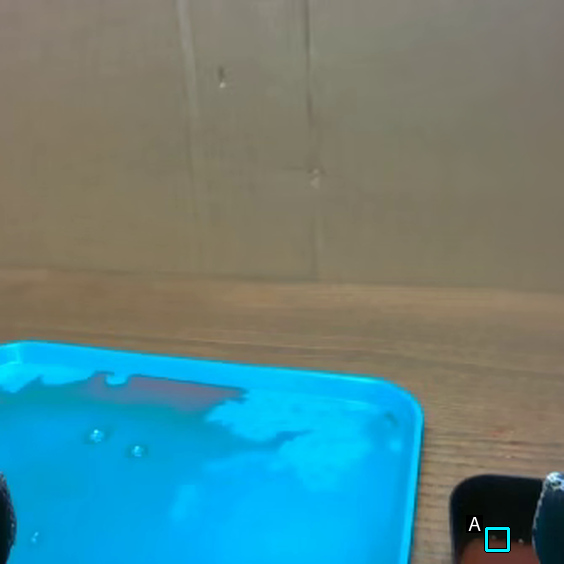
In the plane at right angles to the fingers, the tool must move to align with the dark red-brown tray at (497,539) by 0.124 meters right and 0.174 meters down.
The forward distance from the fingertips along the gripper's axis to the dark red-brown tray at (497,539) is 0.148 meters.
